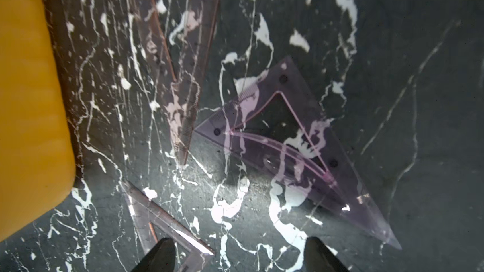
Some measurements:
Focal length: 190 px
The brownish set square at pixel <182, 62> is located 0.10 meters from the end effector's fingertips.
To grasp the purple set square at pixel <285, 153>, the jaws have to slide right.
The approach-axis offset between the TCP and the purple set square at pixel <285, 153> is 0.03 meters.
